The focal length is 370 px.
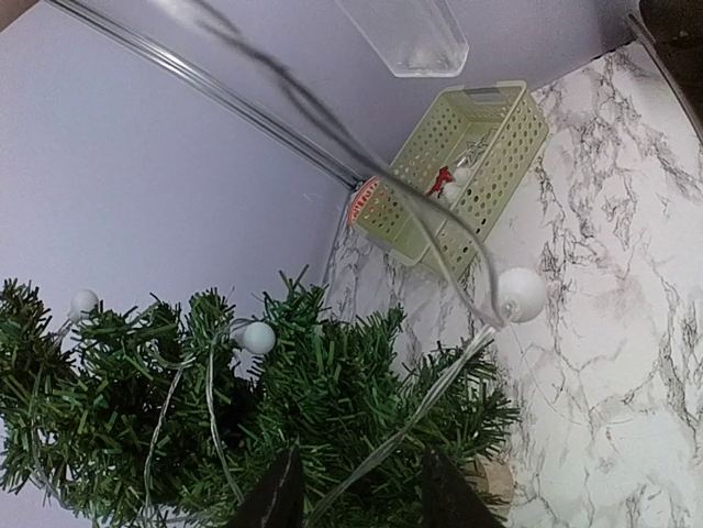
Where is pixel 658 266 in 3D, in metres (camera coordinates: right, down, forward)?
(0.282, -0.004, 0.269)

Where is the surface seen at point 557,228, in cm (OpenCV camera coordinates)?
(23.1, -5.0, 38.7)

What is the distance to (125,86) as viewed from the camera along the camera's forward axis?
2.007 ft

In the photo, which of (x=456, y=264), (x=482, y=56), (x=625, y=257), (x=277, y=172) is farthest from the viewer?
(x=277, y=172)

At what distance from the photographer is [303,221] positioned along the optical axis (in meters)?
0.835

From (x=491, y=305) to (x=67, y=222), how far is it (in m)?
0.684

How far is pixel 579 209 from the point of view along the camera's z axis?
1.211 feet

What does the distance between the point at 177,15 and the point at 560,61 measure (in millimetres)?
753

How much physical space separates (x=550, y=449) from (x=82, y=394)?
35.2 cm

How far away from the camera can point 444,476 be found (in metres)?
0.073

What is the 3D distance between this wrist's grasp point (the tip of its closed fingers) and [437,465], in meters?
0.024

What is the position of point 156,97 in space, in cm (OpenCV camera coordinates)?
(-43.4, -37.3, 65.6)

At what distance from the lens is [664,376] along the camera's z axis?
0.748ft

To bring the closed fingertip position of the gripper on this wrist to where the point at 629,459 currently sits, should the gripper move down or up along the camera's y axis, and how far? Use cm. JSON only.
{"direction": "down", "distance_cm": 10.1}

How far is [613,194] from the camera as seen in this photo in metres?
0.338

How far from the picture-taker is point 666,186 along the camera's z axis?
0.286 metres

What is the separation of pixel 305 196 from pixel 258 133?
189mm

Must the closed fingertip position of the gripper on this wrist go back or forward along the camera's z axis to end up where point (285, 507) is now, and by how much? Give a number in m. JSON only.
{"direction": "back", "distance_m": 0.022}

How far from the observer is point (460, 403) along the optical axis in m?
0.161

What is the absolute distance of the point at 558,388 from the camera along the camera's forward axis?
0.306 meters

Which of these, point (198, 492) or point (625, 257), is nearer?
point (198, 492)

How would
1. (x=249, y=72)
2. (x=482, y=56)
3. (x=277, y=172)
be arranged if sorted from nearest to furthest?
(x=482, y=56) < (x=249, y=72) < (x=277, y=172)

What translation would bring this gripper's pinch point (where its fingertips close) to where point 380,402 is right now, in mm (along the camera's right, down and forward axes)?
(10, 10, 79)

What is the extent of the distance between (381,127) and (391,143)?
0.052 m

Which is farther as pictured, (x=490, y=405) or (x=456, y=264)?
(x=456, y=264)

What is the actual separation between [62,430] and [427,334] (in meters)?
0.430
